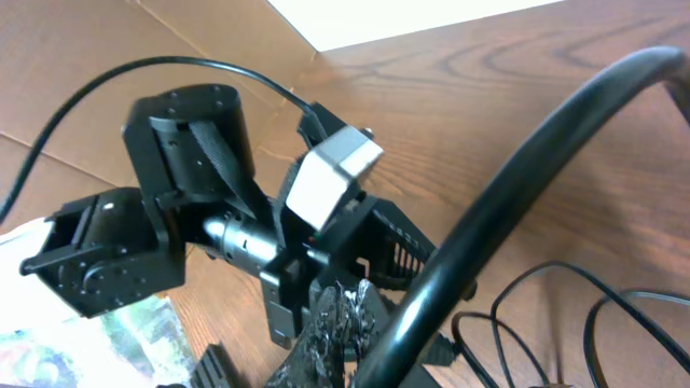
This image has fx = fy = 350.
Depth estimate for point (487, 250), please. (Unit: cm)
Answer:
5.7 cm
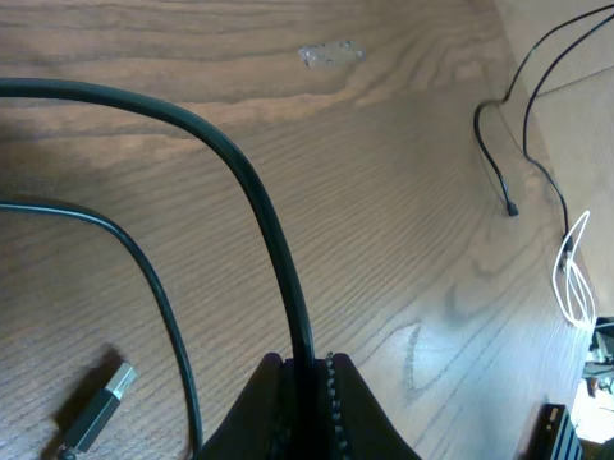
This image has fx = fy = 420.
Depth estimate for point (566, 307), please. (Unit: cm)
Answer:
59.6 cm
